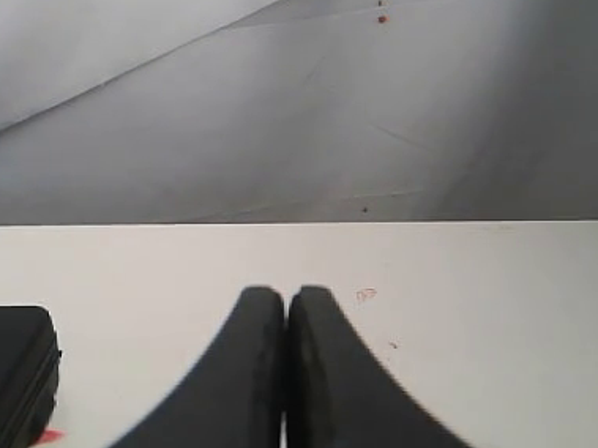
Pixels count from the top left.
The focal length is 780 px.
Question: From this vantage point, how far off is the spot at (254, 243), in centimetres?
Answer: About 67.5 centimetres.

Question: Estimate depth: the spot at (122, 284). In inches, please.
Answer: About 24.2 inches.

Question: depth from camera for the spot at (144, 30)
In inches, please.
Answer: About 33.6 inches.

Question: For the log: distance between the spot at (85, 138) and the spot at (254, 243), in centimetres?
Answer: About 34.3 centimetres.

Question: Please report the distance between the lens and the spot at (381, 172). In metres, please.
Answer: About 0.945 metres.

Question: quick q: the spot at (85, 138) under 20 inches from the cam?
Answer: Nope.

